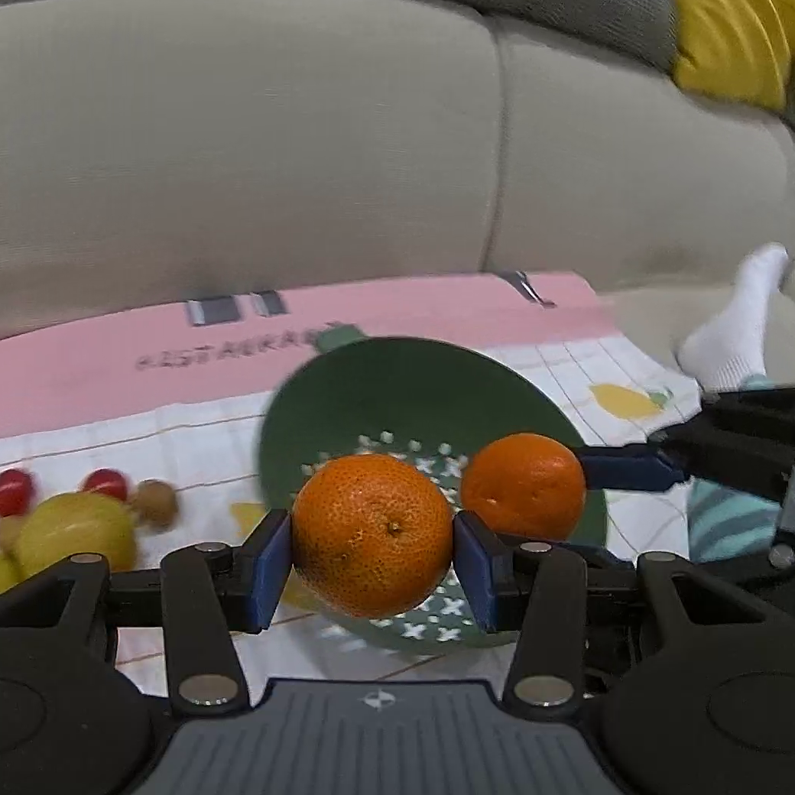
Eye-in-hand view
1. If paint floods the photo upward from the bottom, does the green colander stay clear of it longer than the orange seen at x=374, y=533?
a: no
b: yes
b: yes
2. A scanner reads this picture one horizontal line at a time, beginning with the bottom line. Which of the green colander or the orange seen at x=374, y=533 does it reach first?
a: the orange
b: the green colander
a: the orange
